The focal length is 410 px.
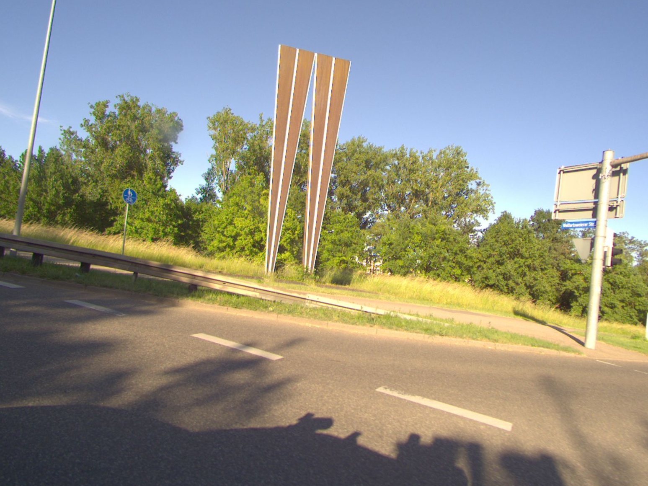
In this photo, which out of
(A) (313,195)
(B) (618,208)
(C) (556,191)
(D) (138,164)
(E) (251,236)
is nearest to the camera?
(B) (618,208)

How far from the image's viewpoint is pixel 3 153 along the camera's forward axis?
64655 mm

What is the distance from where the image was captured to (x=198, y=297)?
8.80 m

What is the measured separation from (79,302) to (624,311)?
2637 inches

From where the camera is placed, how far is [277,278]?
1954 centimetres

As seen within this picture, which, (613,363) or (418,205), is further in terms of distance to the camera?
(418,205)

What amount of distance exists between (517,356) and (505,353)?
0.23 m

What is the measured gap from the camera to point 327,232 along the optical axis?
6618 centimetres

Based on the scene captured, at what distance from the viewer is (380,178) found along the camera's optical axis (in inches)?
2951

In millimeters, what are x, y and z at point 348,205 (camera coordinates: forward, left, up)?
(77653, -4770, 6799)

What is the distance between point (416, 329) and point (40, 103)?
12.2m

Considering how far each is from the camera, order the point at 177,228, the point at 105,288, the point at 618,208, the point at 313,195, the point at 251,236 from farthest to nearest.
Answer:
the point at 177,228 → the point at 251,236 → the point at 313,195 → the point at 618,208 → the point at 105,288

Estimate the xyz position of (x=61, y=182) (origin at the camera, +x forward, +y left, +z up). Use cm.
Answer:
(5348, 3220, 712)

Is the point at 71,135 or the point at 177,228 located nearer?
the point at 177,228

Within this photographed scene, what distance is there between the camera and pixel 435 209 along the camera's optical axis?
71.9 metres

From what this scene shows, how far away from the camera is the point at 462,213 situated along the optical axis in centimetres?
7229

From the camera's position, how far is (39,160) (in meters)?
52.0

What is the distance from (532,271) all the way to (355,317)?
54.4 metres

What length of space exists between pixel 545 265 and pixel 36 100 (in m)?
60.1

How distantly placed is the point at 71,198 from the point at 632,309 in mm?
76843

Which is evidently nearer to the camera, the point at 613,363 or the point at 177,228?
the point at 613,363

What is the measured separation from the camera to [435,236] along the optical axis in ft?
187

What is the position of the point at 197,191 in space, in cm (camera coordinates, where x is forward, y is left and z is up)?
(7858, 2327, 912)
